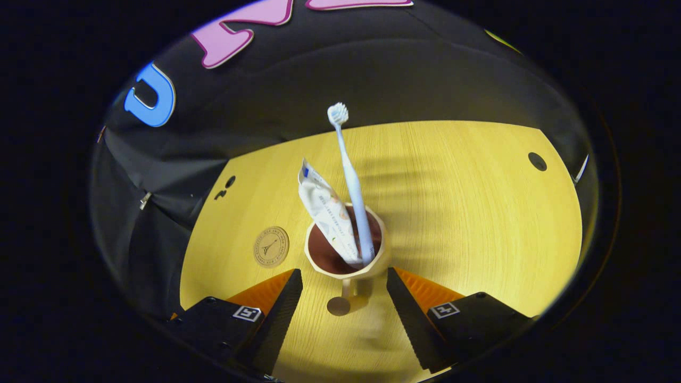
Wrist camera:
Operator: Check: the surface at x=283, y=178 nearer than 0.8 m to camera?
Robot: yes
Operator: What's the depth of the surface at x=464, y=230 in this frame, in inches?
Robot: 7.3 in
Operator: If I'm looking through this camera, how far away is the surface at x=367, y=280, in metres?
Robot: 0.200 m
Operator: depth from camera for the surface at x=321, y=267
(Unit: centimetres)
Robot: 13.3 cm
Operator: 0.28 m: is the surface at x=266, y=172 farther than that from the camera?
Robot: yes
